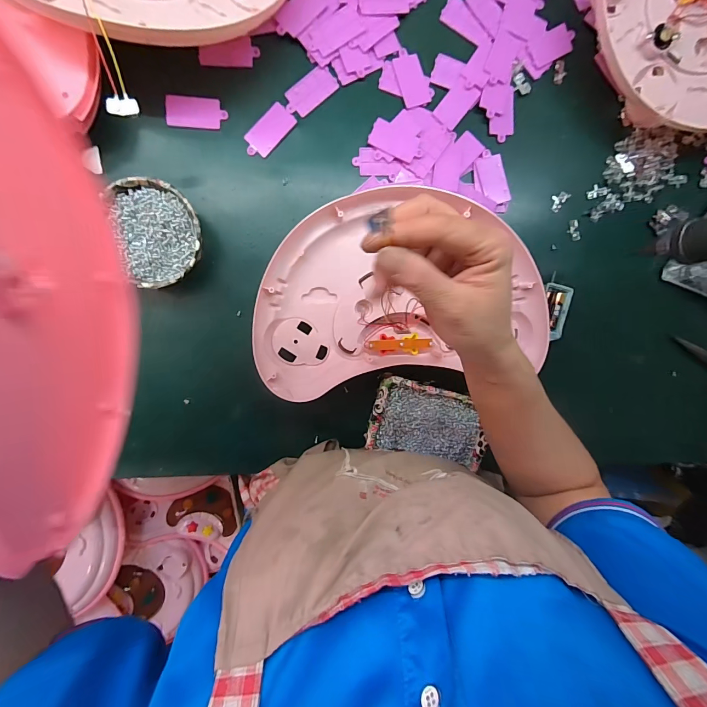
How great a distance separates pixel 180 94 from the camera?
40.1cm

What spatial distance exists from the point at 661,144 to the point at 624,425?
39.5 centimetres

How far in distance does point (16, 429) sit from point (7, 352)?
45 millimetres

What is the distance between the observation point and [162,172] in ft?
1.353

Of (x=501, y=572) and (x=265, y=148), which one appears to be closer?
(x=501, y=572)

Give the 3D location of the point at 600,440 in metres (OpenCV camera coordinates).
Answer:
(0.362, 0.128, 0.502)

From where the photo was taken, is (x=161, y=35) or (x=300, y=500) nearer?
(x=300, y=500)

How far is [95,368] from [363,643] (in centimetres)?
27.4

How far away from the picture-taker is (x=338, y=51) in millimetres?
410

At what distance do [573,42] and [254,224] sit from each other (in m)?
0.478

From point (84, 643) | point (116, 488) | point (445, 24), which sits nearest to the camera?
point (84, 643)

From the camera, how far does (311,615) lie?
0.645 feet

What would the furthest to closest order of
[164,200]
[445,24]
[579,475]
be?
[445,24] → [164,200] → [579,475]

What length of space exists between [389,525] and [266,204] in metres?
0.383

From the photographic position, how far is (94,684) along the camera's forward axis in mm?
218

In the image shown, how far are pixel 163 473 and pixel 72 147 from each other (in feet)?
1.207

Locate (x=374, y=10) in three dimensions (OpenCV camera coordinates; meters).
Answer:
(0.025, -0.411, 0.410)

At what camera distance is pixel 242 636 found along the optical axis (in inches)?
7.71

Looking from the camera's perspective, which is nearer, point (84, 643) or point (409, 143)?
point (84, 643)

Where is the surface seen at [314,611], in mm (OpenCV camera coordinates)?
(-22, 150, 198)

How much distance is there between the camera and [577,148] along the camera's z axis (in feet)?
1.514

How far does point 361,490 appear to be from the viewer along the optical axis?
286 mm

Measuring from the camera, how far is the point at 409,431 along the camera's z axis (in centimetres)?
42.9
